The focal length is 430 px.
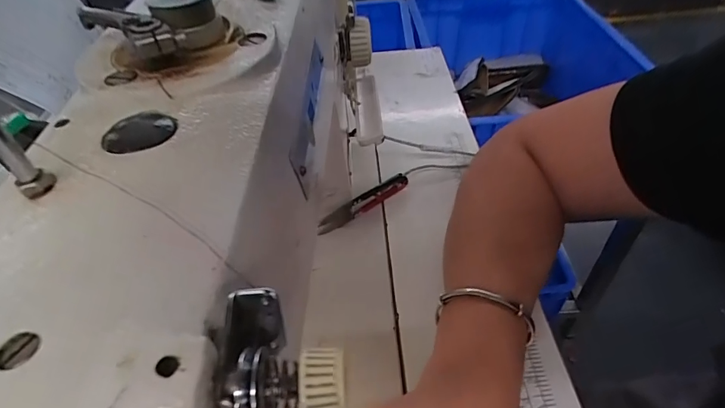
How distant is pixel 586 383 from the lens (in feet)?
3.364

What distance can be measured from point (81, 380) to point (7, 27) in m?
0.521

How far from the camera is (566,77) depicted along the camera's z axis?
3.118 ft

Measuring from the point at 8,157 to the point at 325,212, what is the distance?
28.4cm

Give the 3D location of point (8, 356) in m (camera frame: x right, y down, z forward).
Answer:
(-0.067, 0.029, 0.081)

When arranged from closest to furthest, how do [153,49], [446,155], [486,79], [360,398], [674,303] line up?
[153,49] < [360,398] < [446,155] < [486,79] < [674,303]

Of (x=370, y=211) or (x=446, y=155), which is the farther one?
(x=446, y=155)

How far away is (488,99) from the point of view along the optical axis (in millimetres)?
894

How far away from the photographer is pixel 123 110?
142 millimetres

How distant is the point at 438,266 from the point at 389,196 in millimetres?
90

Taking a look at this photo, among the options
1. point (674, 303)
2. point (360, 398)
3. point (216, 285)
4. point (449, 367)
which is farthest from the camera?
point (674, 303)

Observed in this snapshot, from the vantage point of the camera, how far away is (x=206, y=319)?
9.4 centimetres

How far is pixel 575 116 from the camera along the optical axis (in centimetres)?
32.7

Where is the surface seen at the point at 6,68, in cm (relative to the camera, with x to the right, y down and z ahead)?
(-35.6, -13.5, 43.0)

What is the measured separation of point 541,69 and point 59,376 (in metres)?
1.042

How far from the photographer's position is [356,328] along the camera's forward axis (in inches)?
12.82

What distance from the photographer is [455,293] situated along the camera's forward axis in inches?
11.16

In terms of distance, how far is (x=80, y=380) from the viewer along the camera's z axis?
7.8cm

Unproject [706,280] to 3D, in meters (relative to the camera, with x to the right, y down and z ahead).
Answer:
(0.836, 0.186, 1.046)

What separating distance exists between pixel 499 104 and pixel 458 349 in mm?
764

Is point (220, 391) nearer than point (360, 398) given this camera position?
Yes

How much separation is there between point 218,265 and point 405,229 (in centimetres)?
30.7

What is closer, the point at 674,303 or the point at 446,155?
the point at 446,155
